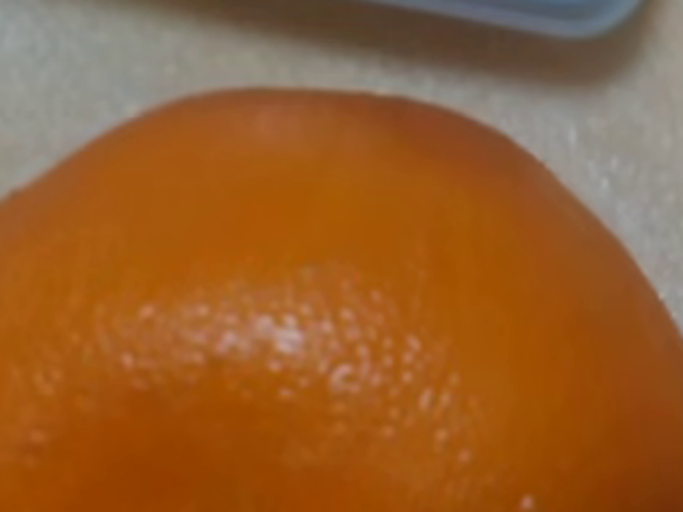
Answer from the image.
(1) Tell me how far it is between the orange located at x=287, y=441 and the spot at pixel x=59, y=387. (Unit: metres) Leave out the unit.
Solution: 0.014
